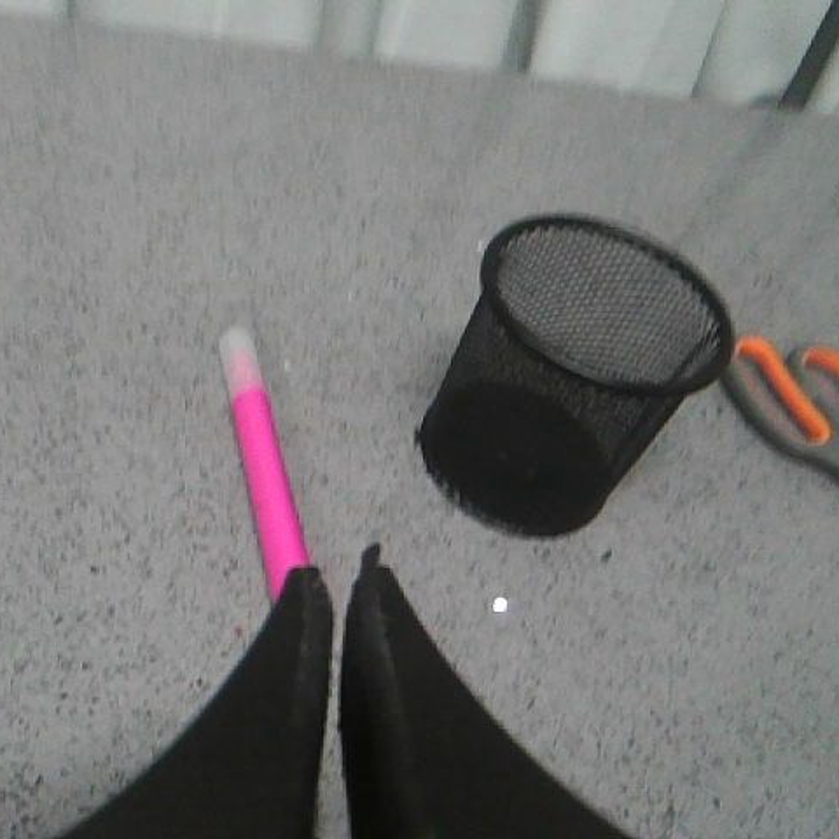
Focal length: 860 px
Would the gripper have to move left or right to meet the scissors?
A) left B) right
B
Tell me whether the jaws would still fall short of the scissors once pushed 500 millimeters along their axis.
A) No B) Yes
A
